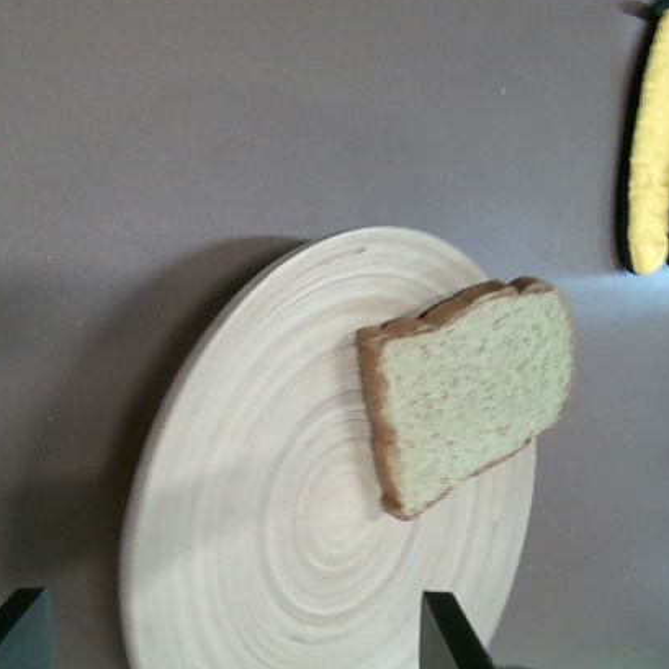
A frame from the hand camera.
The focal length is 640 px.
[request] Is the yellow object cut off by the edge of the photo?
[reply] Yes, it runs off the right side of the photo.
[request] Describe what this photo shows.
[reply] A slice of bread with a brown crust rests on a round, pale plate with a pattern of concentric rings, on a plain grey surface. A yellow object with a dark edge is partly in view at the upper right. Dark gripper tips show at the bottom edge.
[request] How far apart are the fingertips and the plate at column 287, row 612? No need to be exact.
[reply] 181 mm.
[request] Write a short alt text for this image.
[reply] A slice of bread near the edge of a pale round plate, seen from a gripper's camera.
